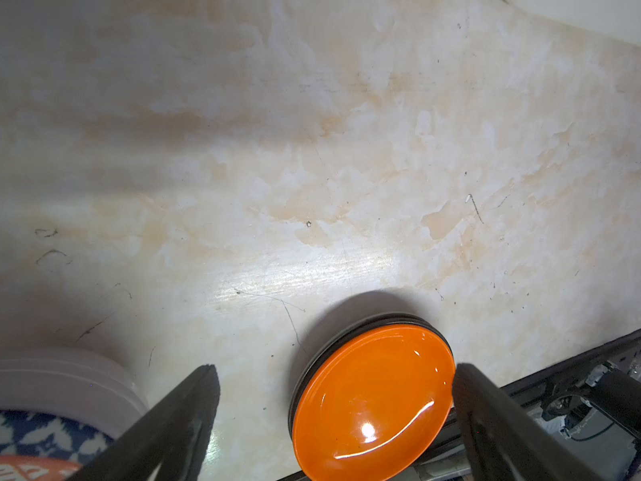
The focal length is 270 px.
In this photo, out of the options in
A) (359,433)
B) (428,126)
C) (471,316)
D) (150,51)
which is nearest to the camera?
(150,51)

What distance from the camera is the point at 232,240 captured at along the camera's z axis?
17.7 centimetres

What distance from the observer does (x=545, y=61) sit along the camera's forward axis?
0.21 meters

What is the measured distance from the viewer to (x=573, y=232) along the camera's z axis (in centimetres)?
28.7

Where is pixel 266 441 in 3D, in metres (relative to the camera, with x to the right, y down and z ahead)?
(-0.047, 0.164, 0.243)

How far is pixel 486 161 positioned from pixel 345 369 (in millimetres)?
202

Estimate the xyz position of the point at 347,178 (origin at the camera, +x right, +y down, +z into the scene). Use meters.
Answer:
(0.019, -0.041, 0.188)

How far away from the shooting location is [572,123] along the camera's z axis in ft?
0.78

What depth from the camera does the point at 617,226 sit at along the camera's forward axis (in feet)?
1.02

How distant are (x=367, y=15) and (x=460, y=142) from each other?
0.11m

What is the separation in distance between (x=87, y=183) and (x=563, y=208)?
0.40 m

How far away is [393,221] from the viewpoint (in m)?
0.21

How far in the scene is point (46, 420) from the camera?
0.11m

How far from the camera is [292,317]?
8.29 inches

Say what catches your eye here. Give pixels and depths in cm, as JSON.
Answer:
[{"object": "black plate", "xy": [381, 321], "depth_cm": 21.2}]

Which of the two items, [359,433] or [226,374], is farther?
[359,433]

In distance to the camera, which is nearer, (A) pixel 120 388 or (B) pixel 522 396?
(A) pixel 120 388

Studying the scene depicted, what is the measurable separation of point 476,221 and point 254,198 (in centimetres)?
19.6
